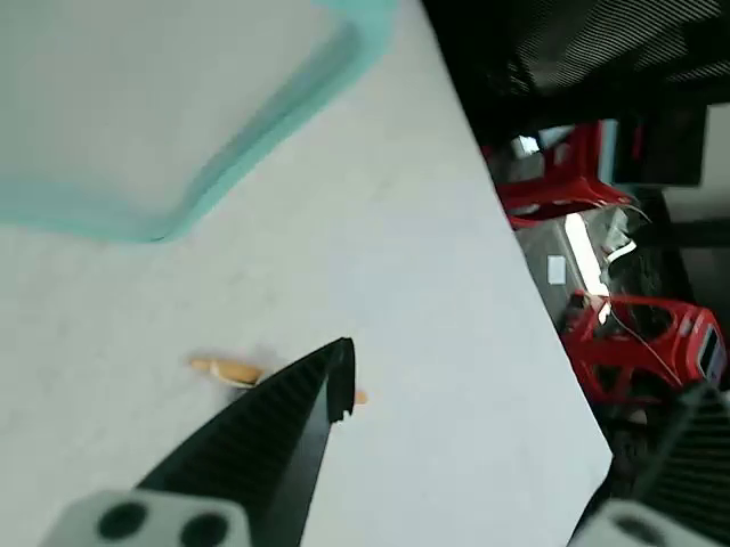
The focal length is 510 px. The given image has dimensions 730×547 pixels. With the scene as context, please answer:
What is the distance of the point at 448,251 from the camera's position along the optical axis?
45.2 cm

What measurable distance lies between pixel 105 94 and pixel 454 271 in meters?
0.295

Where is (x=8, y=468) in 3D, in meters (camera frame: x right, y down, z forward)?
(-0.184, 0.098, 0.256)

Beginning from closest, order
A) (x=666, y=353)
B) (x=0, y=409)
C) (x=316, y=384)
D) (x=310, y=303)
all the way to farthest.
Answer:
(x=316, y=384) → (x=0, y=409) → (x=310, y=303) → (x=666, y=353)

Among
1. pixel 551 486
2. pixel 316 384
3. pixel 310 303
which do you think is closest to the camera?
pixel 316 384

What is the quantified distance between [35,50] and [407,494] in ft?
1.281

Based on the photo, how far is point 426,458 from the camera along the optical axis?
43.6 centimetres

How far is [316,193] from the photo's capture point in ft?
1.203

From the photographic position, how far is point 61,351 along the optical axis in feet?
0.890

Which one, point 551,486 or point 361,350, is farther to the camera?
point 551,486

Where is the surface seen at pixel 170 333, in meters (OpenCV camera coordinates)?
(-0.122, 0.035, 0.306)

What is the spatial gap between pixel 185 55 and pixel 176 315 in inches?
6.09

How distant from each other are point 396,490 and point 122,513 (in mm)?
376

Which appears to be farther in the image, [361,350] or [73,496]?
[361,350]

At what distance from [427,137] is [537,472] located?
35.6 centimetres

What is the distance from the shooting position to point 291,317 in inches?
14.04

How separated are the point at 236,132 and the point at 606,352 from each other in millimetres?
1735

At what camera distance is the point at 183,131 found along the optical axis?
1.009 ft

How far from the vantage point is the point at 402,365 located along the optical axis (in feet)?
1.378

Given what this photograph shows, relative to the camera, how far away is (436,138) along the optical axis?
0.438 metres

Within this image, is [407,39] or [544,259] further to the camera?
[544,259]

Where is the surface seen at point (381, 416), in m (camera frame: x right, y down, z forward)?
(0.004, 0.113, 0.407)

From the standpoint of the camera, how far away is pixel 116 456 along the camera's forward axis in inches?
11.34
